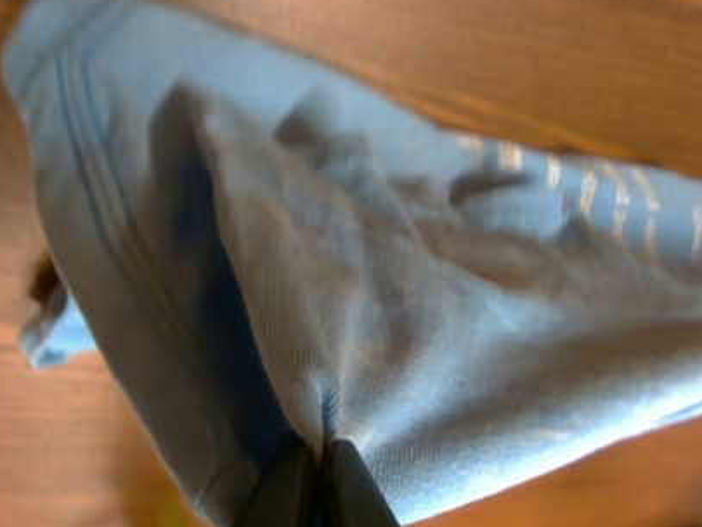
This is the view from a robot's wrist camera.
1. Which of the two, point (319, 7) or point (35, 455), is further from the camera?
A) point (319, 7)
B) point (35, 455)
B)
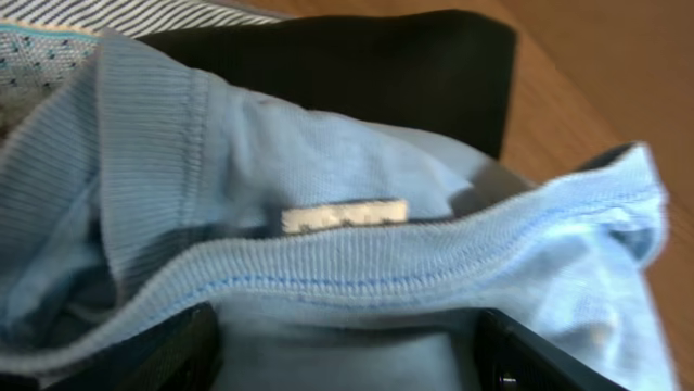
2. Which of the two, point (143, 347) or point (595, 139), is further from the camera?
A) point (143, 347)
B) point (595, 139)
B)
